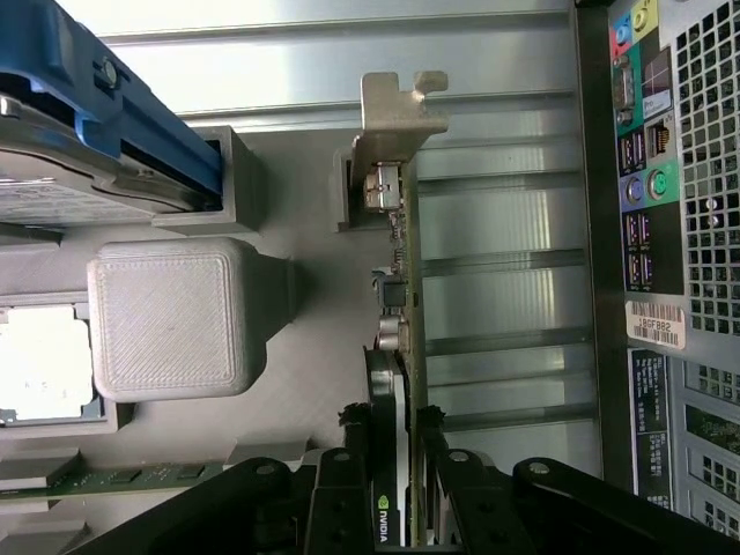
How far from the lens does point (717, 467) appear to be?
192 mm

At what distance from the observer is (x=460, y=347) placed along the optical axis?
9.05 inches

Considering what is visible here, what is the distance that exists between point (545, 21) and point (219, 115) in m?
0.17

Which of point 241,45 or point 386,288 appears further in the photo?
point 241,45

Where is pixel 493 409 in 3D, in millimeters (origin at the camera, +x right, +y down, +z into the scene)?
(63, 65, 231)

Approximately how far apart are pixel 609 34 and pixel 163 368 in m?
0.24

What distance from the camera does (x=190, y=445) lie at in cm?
22.1

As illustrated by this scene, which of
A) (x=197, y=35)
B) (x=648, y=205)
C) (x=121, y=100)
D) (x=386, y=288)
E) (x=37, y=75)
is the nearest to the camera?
(x=37, y=75)

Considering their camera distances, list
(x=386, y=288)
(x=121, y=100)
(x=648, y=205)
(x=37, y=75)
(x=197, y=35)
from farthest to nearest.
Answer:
(x=197, y=35) > (x=648, y=205) > (x=386, y=288) > (x=121, y=100) > (x=37, y=75)

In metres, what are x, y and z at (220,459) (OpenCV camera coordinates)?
(-0.073, 0.086, 0.221)

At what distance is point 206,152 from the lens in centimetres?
16.2

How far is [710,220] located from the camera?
16.2cm

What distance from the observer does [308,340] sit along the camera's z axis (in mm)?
224

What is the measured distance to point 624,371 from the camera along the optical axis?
0.708 feet

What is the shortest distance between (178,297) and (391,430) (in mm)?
87

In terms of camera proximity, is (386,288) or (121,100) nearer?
(121,100)

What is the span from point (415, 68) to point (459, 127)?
3.6 cm

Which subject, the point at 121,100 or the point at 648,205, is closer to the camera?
the point at 121,100

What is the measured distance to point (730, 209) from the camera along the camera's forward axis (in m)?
0.15

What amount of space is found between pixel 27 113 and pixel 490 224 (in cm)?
19.2

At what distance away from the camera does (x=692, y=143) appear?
0.549 ft

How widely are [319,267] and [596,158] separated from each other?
5.51 inches

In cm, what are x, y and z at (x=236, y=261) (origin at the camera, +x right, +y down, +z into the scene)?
(-2.4, -0.4, 8.1)
